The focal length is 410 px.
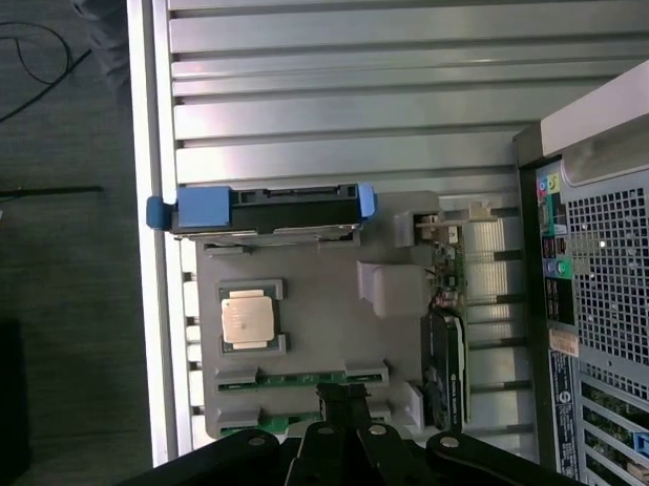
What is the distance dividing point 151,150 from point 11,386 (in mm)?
1165

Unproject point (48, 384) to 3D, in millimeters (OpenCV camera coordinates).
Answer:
(-802, 413, 1182)

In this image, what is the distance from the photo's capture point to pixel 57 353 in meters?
1.185

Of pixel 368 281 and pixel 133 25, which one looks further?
pixel 133 25

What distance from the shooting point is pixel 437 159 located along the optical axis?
0.379m

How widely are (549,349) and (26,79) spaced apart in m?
1.499

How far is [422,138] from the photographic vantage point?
14.93 inches

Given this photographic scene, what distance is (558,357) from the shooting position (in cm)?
35.8

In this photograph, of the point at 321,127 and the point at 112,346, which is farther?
the point at 112,346

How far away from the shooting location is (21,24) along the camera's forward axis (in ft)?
4.008

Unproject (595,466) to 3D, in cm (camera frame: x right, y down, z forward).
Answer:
(22.3, 18.3, 33.6)

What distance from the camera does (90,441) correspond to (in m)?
1.178

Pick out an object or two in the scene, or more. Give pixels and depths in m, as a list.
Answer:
- fixture (322, 324): 0.363 m
- ram (301, 379): 0.351 m
- hard drive (265, 205): 0.218 m

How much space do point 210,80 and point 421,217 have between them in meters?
0.227

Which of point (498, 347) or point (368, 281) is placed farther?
point (498, 347)

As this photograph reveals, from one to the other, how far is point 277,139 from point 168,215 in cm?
18.4

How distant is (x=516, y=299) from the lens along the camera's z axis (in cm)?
37.8

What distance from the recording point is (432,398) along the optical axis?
1.059 ft
